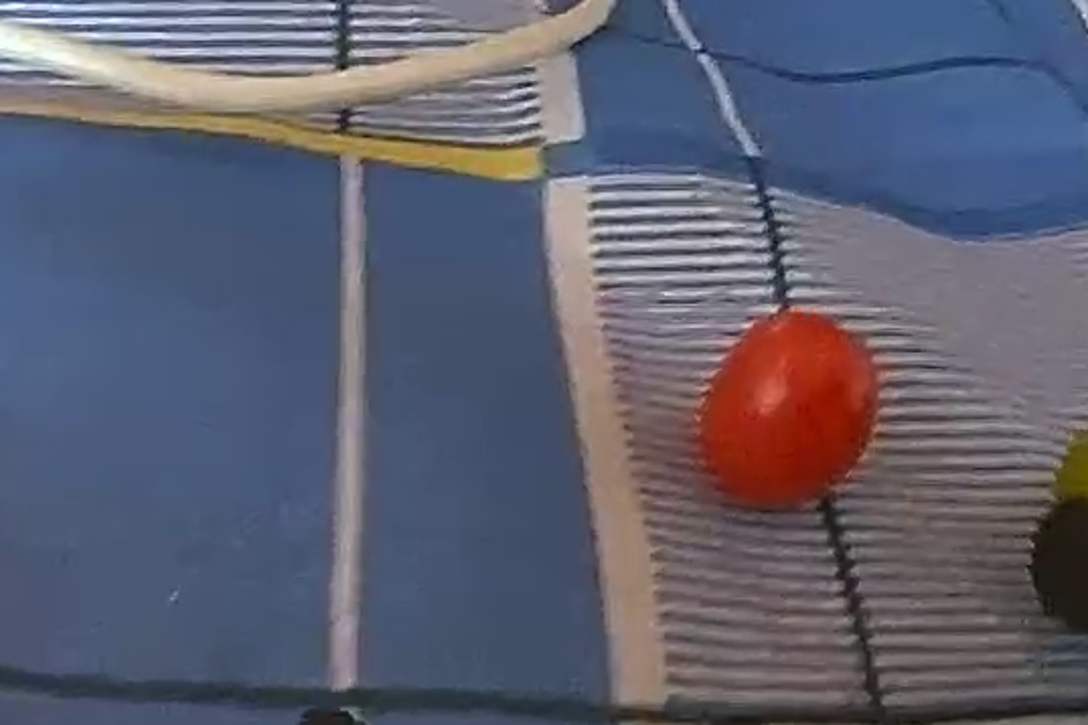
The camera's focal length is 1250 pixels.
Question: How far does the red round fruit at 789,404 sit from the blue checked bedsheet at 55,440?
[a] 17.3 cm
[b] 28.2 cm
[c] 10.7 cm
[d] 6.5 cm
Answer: [c]

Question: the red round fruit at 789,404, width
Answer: 2.5 cm

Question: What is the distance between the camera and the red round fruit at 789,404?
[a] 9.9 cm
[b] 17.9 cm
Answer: [b]

